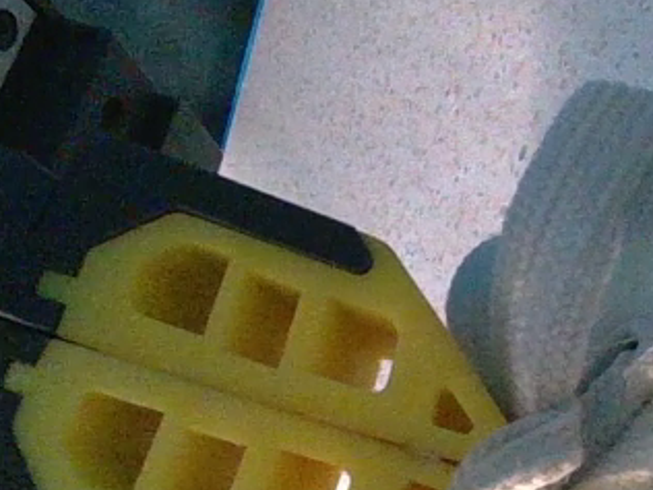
What is the range offset of point (304, 21) behind point (187, 180)?
approx. 39.3 centimeters
What distance separates point (530, 412) from the camera?
approx. 10.2 centimeters
Distance of point (569, 191) from camera < 19 centimeters?
yes
Could you estimate how far point (164, 455) is from the camera?
approx. 9.8 centimeters
What is the distance between point (478, 371) and point (164, 455), measured point to point?
approx. 4.3 centimeters
From this vantage point, how far off is point (478, 371)?
approx. 11.1 centimeters
Say whether point (149, 418) is located less than 5.8 centimeters from the camera that shot this.
no
Estimate the real-world distance between point (304, 21) and point (149, 418).
approx. 42.6 centimeters
